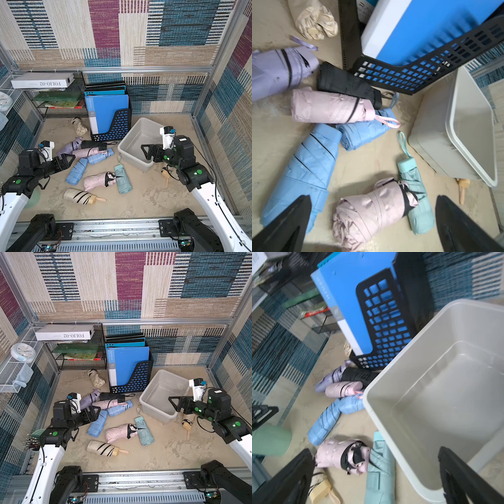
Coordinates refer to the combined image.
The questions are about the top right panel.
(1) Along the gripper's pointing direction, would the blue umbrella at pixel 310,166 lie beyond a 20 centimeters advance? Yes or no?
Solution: No
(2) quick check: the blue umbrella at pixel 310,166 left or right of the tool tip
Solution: Left
